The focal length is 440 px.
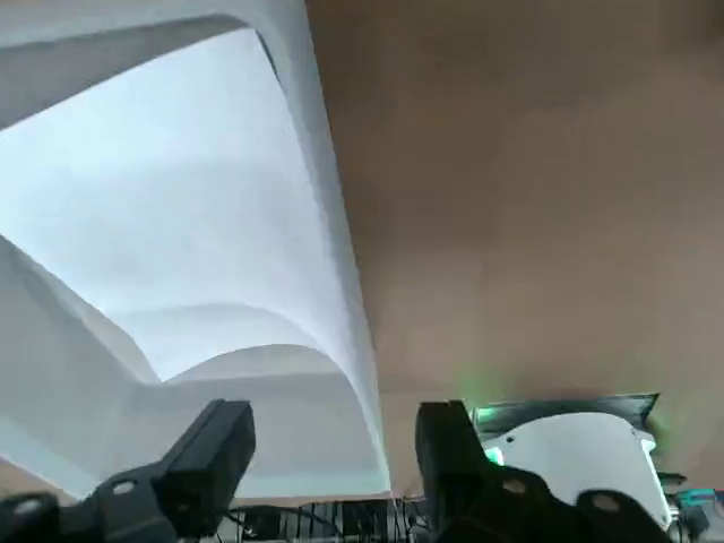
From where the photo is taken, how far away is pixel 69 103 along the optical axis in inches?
8.43

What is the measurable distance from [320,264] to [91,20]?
0.630 feet

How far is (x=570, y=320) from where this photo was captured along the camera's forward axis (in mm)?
340

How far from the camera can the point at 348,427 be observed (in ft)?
1.16

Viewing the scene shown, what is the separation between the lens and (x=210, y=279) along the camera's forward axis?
30.2 centimetres

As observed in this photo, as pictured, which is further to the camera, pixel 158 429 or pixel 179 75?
pixel 158 429

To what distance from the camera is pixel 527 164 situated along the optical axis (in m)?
0.24

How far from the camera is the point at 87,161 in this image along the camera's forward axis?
0.24m

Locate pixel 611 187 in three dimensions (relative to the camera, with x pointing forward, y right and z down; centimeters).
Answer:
(25.1, 14.2, -5.1)

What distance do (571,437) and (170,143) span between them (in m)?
0.41

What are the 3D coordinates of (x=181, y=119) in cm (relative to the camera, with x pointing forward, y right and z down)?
(22.0, -9.3, -7.9)

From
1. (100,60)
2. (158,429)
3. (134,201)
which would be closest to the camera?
(100,60)

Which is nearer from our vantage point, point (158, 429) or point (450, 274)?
point (450, 274)

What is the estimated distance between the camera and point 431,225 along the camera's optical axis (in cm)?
27.1

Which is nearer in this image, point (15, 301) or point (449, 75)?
point (449, 75)

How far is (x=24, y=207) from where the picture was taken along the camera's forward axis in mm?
260

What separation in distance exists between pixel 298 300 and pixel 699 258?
0.905 ft

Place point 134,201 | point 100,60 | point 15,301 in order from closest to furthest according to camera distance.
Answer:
point 100,60
point 134,201
point 15,301

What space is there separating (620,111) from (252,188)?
198mm

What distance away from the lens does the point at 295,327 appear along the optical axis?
335 millimetres

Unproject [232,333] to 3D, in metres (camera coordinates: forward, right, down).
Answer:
(0.344, -0.105, 0.045)

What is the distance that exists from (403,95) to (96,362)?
31.9cm

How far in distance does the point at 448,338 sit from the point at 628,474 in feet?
0.70
